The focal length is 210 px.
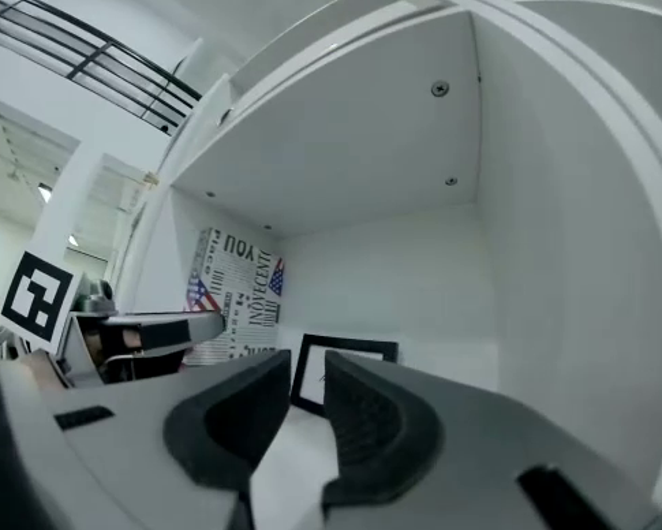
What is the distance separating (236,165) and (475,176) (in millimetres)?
293

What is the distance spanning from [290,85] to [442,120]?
13.8 centimetres

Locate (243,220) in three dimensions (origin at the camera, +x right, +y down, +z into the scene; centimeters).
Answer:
(-16.2, -8.2, 35.5)

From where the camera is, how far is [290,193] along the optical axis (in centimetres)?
27.5

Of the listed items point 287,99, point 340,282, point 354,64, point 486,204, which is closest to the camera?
point 354,64

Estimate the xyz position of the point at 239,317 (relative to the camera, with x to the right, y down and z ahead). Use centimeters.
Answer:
(-14.4, 8.6, 30.5)

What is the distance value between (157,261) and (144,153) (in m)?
2.332

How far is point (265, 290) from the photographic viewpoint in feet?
1.184

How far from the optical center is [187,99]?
5.773 feet

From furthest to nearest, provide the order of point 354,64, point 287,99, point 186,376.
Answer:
point 287,99
point 354,64
point 186,376

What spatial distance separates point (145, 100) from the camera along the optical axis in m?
1.441

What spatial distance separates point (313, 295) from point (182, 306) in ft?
0.694

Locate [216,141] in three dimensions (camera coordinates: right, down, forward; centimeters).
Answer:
(-12.2, -13.4, 18.0)

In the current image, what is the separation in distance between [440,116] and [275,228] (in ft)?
1.050

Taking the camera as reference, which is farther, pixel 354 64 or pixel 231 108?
pixel 231 108

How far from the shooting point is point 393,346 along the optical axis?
0.830 feet

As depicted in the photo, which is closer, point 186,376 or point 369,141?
point 186,376

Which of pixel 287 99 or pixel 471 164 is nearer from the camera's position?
pixel 287 99

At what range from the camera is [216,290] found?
0.273 metres

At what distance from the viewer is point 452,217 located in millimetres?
270

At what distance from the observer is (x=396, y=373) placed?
0.268 feet

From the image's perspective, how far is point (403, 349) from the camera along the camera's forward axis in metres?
0.263

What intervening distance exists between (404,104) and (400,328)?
256mm
